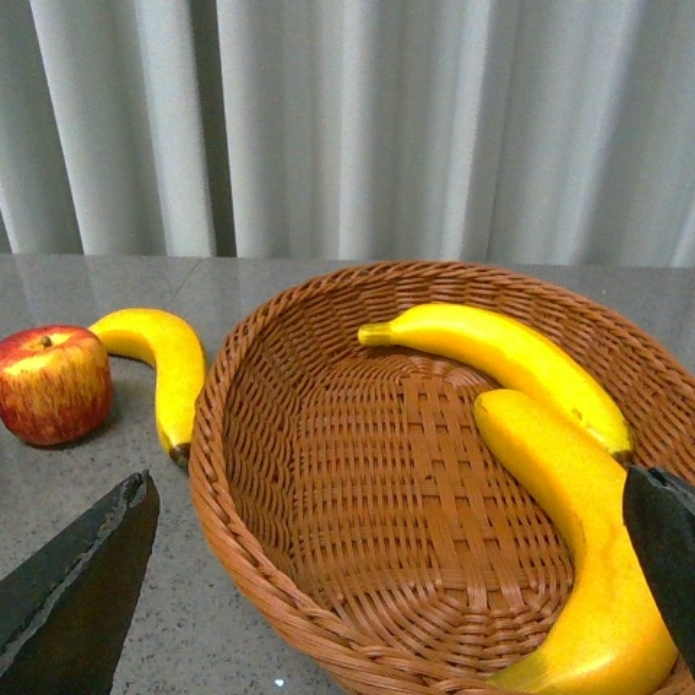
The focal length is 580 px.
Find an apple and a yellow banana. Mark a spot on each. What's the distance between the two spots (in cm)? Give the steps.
Apple: at (47, 369), depth ≈ 33.1 cm
Yellow banana: at (494, 343), depth ≈ 38.2 cm
Difference across the image ≈ 27.3 cm
Depth difference = 38.2 − 33.1 = 5.1 cm
Total distance = √(difference across the image² + depth difference²) = √(27.3² + 5.1²) = 27.8 cm
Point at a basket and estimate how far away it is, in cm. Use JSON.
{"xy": [356, 506], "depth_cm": 29.7}
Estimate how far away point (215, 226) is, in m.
0.644
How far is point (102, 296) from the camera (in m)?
0.551
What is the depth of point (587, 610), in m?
0.202
